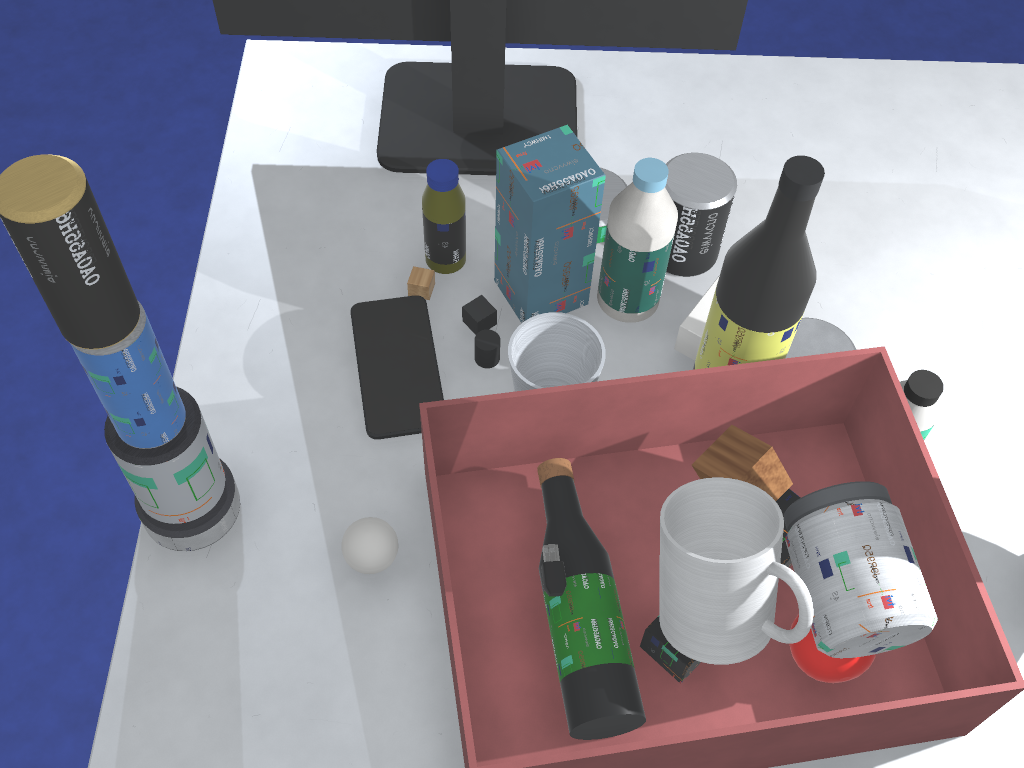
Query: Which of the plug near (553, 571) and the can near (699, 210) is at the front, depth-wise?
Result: plug
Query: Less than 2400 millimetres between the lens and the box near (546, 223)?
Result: Yes.
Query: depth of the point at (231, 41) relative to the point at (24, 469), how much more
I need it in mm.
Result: 611
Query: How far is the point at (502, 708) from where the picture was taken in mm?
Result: 901
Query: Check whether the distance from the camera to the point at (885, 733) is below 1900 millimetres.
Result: Yes.
